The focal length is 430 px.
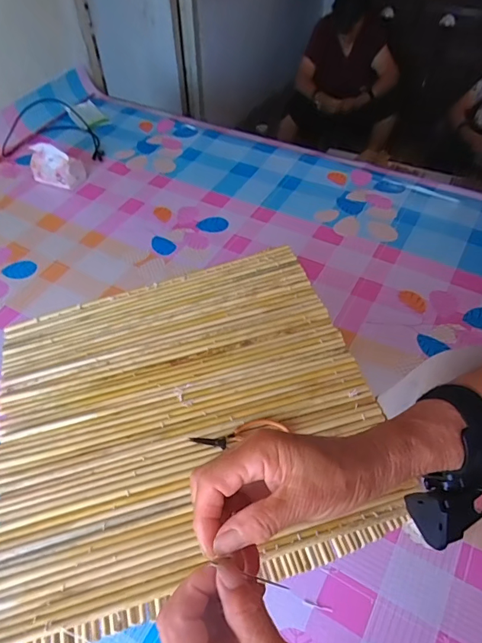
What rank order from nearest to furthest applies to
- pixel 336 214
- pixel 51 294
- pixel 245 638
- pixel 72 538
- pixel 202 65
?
pixel 245 638
pixel 72 538
pixel 51 294
pixel 336 214
pixel 202 65

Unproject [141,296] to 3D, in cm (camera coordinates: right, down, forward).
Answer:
(-15.1, -3.5, 64.7)

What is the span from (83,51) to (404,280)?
1.379 meters

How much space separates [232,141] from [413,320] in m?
0.794

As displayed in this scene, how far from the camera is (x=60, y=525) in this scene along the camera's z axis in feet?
1.397

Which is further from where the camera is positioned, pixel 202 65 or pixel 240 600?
pixel 202 65

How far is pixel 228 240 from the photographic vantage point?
1139 millimetres

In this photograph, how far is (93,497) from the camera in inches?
17.70

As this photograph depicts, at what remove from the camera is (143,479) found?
0.467 meters

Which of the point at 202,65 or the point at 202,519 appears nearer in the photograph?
the point at 202,519

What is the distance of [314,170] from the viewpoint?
1.255m

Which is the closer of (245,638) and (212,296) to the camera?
(245,638)

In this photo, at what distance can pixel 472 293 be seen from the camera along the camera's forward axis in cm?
96.8

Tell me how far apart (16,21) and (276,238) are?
109.7 centimetres

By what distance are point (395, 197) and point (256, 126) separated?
1.428m

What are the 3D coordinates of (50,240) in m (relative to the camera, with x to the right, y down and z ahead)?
(-0.514, -0.213, 1.160)

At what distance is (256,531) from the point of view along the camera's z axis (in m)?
0.224

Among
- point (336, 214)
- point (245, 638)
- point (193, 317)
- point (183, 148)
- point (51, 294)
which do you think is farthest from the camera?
point (183, 148)

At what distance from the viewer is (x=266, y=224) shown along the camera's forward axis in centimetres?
115.9

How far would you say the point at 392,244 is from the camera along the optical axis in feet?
3.555

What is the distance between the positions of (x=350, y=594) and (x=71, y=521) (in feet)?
1.439

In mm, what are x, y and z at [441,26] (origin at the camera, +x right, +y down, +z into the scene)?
(722, -1052, 1707)

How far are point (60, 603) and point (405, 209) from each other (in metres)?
1.110
